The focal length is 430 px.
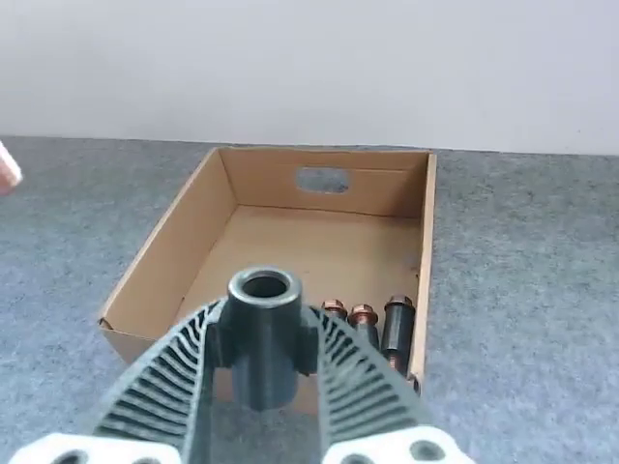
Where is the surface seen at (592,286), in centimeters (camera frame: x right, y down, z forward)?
(19.7, 3.9, 31.2)

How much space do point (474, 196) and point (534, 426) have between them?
20.8cm

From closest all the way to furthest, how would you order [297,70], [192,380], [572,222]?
[192,380] → [572,222] → [297,70]

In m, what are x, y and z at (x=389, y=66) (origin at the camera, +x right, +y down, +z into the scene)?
(0.067, -0.152, 0.399)

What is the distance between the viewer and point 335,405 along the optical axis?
8.7 cm

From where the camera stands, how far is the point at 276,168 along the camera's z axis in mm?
392

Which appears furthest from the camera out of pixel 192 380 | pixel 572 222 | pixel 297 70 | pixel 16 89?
pixel 16 89

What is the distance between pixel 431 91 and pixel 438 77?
0.56 inches

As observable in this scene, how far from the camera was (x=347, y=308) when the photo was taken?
1.068 feet

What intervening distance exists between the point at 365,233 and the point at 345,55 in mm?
166

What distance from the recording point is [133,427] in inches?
3.15

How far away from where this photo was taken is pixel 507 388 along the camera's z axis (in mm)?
267

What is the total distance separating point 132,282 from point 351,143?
0.275m

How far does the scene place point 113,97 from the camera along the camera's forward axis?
520 mm

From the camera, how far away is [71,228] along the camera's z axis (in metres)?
0.445

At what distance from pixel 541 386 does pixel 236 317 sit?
23.3 centimetres

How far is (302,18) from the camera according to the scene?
0.390m

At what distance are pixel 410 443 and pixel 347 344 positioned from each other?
3.4 centimetres

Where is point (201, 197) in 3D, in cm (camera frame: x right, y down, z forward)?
(-9.7, -2.9, 36.8)

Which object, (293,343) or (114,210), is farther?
(114,210)

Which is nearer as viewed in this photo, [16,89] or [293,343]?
[293,343]

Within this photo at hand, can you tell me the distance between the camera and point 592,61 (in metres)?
0.350

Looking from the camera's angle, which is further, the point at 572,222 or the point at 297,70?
the point at 297,70
